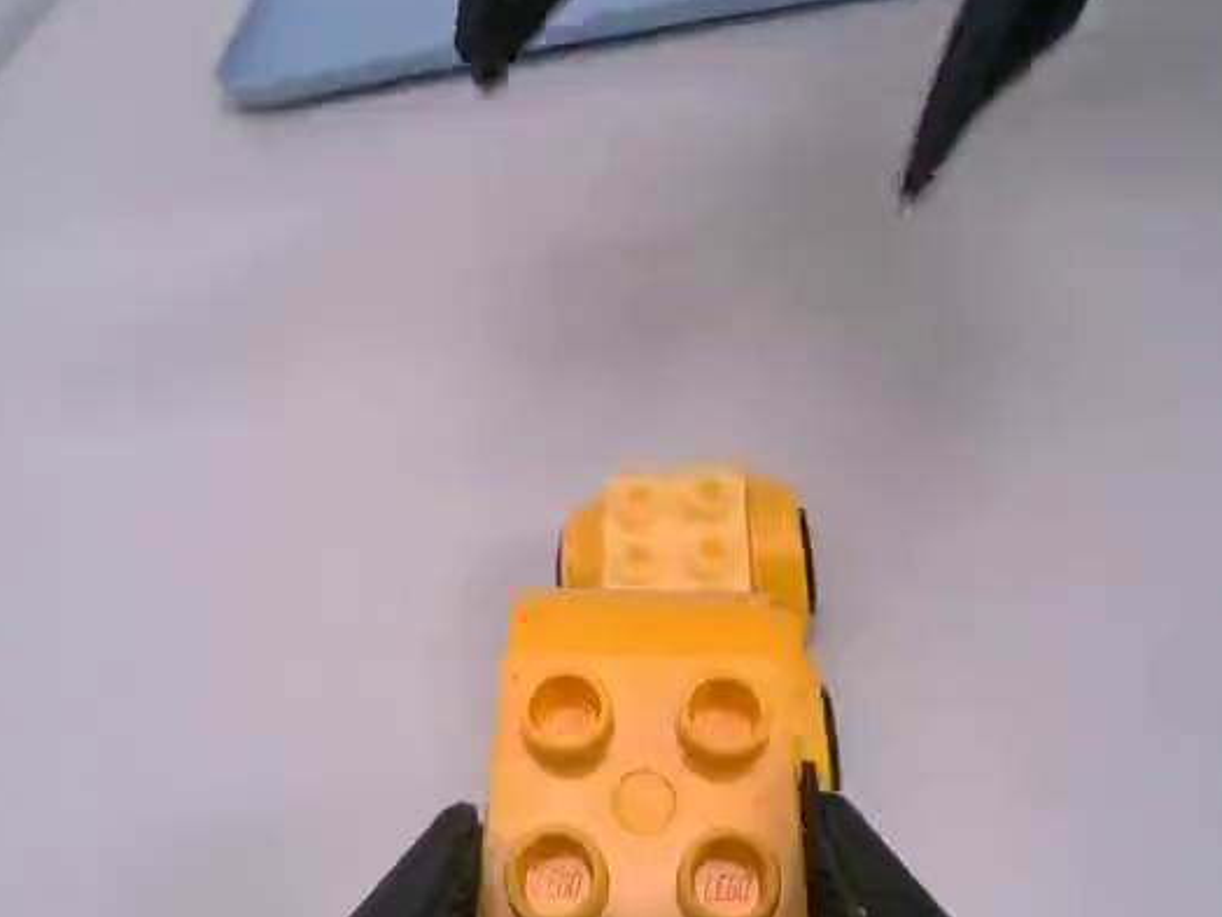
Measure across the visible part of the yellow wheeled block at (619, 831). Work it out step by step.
Actual size ≈ 3.0 cm
Edges: (486, 830), (798, 834)
Apparent size = √((798 - 486)² + (834 - 830)²) = 312 px
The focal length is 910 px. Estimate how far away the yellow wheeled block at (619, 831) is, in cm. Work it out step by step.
Depth = focal length · actual size / apparent size = 910 · 3.0 / 312 = 8.8 cm
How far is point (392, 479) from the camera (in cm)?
27.7
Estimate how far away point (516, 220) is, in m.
0.355
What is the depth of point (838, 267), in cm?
30.8
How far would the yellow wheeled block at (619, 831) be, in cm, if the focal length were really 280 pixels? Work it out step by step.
Depth = focal length · actual size / apparent size = 280 · 3.0 / 312 = 2.7 cm
